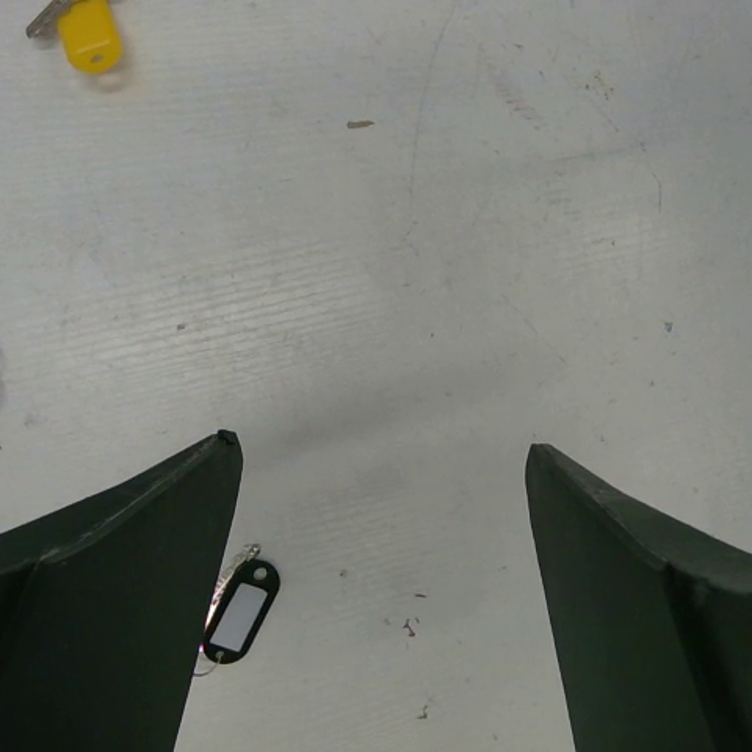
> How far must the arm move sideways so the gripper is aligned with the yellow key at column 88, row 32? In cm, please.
My estimate is 12.5 centimetres to the left.
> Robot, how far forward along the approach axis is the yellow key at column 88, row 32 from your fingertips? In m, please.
That'd be 0.184 metres.
